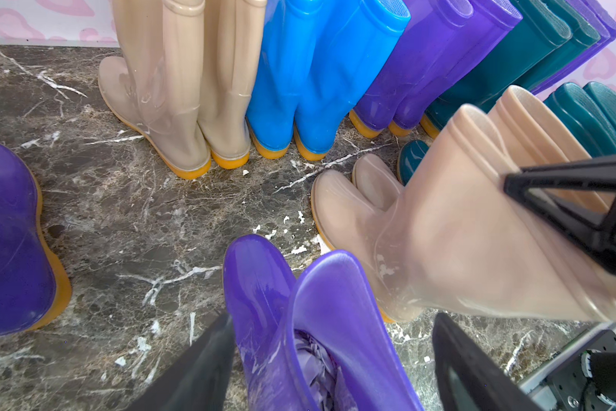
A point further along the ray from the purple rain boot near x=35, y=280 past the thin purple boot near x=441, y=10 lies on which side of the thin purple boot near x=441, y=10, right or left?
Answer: right
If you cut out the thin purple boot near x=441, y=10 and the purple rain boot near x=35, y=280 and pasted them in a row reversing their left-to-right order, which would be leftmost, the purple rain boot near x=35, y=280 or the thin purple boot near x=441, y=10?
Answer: the thin purple boot
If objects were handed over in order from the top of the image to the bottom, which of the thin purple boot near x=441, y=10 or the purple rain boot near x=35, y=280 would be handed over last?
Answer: the purple rain boot
